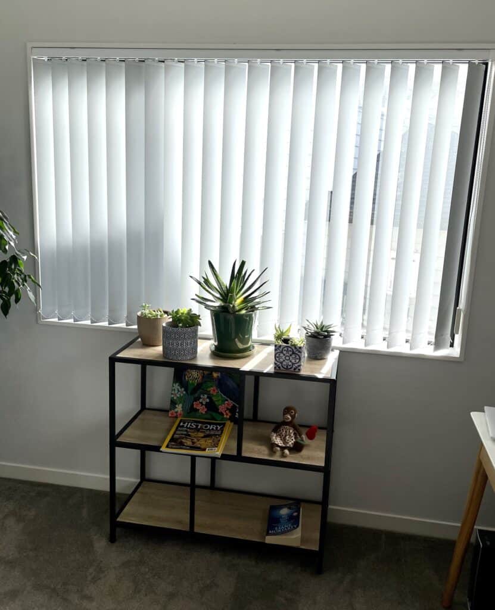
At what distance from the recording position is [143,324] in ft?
7.42

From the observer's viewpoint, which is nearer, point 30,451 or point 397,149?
point 397,149

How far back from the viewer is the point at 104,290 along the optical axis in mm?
2506

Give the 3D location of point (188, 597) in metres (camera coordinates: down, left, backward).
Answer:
(1.04, 0.21, -2.04)

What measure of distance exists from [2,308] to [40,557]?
38.4 inches

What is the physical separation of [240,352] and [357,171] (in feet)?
2.73

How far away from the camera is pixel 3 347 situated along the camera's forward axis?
264 centimetres

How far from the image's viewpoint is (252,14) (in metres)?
2.15

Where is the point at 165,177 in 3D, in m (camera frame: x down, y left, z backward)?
(-0.52, 0.33, -2.35)

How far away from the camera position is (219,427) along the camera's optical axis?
2.32 metres

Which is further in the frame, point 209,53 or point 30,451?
point 30,451

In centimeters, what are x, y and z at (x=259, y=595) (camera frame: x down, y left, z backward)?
(104, -4, -206)

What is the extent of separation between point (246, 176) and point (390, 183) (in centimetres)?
56

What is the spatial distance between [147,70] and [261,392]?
1390mm

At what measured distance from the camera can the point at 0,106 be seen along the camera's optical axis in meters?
2.39

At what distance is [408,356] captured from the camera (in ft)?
7.54

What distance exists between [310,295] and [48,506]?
1.48 m

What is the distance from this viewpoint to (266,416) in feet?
8.09

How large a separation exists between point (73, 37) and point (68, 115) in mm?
300

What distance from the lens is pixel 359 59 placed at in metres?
2.11
